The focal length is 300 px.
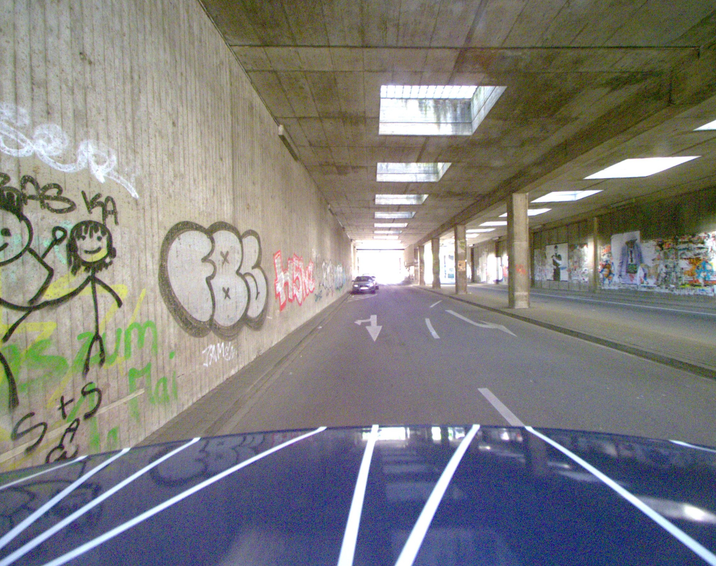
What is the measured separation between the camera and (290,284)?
7777 millimetres

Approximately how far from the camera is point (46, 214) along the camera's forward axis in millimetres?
2093

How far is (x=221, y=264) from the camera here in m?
4.31

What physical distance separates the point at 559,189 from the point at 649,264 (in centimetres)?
691

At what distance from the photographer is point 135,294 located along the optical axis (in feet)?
9.27

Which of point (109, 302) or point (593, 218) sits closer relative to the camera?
point (109, 302)

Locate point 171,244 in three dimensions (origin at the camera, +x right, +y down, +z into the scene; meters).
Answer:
(-1.97, -0.41, 3.28)

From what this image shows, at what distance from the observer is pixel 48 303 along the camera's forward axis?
2.10 meters

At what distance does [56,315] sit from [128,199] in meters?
1.13

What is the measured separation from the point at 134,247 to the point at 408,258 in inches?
1559

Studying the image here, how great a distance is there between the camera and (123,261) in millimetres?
2687

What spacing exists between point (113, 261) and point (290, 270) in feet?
16.9

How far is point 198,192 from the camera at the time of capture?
3836 mm

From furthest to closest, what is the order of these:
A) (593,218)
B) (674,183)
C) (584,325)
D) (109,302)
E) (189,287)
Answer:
1. (593,218)
2. (674,183)
3. (584,325)
4. (189,287)
5. (109,302)

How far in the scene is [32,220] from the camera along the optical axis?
201 centimetres

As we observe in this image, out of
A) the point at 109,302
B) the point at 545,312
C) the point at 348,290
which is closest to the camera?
the point at 109,302

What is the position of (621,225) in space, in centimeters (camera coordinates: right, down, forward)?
(1414, -308, 1507)

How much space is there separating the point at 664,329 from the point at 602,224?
12.0m

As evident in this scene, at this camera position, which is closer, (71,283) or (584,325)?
(71,283)

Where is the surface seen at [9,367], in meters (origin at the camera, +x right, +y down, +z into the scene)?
(-2.03, 0.49, 1.89)

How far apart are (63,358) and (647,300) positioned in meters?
19.1

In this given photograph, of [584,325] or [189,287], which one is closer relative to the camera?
[189,287]

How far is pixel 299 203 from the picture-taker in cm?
900
